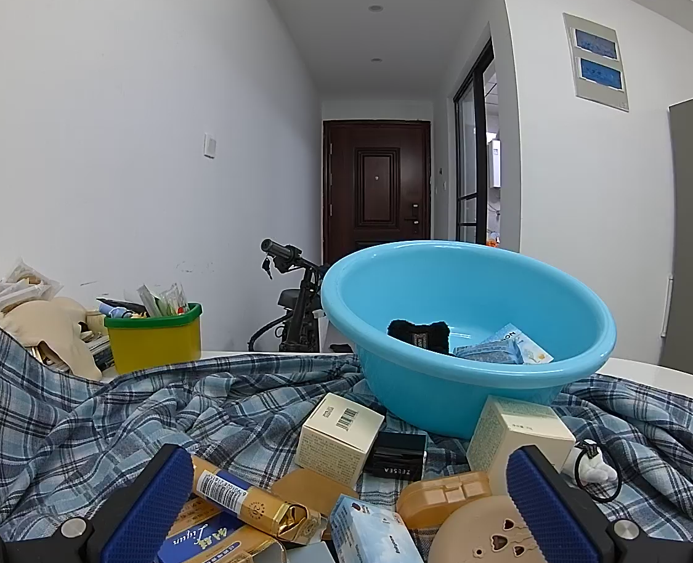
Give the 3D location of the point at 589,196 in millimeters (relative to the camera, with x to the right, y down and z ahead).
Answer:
(1101, -434, 1456)

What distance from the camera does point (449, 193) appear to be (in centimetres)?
334.9

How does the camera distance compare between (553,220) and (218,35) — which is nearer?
(218,35)

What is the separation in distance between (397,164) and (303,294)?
3316mm

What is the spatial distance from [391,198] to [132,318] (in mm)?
3938

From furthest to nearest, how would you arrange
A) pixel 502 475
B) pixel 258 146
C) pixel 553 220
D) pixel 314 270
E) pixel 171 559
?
pixel 258 146 → pixel 553 220 → pixel 314 270 → pixel 502 475 → pixel 171 559

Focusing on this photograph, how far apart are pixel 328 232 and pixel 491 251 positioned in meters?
3.861

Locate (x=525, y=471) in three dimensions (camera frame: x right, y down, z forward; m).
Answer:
(0.049, 0.050, 0.084)

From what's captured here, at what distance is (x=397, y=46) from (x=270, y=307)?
7.552ft

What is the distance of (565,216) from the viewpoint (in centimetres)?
148.5

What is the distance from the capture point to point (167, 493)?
0.079 meters

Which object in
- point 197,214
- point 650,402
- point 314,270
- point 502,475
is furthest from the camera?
point 197,214

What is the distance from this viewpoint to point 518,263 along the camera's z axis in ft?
1.523

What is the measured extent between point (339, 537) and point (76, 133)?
2.905ft

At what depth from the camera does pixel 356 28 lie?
236.2 centimetres

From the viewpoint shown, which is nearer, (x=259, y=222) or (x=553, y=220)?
(x=553, y=220)

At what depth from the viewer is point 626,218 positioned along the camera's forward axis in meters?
1.443

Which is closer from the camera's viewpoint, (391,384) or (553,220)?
(391,384)

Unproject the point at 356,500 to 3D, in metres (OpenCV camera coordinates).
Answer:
(0.006, 0.129, 0.198)

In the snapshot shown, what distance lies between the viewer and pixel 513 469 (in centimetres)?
9.1

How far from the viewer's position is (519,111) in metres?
1.443

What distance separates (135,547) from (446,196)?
369.7 centimetres

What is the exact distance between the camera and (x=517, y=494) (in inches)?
3.34
